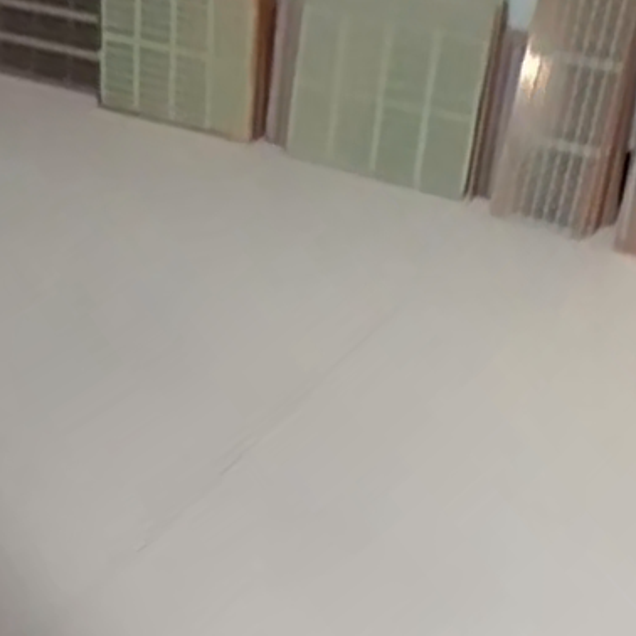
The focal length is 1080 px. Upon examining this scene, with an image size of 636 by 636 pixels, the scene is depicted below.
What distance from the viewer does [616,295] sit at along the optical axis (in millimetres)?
1466

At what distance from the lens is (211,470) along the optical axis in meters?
1.152

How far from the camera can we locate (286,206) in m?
1.708

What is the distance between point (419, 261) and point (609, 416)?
40.8 centimetres

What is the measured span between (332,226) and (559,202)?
35.1cm

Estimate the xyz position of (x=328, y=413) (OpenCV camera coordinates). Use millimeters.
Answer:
(13, 113, 1279)

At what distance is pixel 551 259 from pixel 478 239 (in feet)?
0.370

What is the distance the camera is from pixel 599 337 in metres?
1.439

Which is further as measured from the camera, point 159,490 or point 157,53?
point 157,53

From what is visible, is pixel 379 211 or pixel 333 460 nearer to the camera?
pixel 333 460

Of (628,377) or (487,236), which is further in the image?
(487,236)

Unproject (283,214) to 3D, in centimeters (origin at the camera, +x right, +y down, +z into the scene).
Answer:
(-5.4, -16.3, 171.0)

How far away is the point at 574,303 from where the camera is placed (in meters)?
1.491

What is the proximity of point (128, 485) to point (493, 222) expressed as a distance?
2.343 ft

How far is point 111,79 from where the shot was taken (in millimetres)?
1695

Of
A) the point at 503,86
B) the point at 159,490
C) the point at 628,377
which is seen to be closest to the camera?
the point at 159,490

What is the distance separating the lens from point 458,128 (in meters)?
1.600

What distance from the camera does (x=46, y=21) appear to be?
1.734 meters

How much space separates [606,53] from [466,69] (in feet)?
0.650

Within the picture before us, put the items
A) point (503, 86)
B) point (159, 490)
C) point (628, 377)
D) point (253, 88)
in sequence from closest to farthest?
point (159, 490)
point (628, 377)
point (503, 86)
point (253, 88)

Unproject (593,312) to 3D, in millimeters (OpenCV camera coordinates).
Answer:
(378, -8, 1471)

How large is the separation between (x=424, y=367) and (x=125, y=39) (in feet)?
2.458

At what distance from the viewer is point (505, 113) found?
1.559m
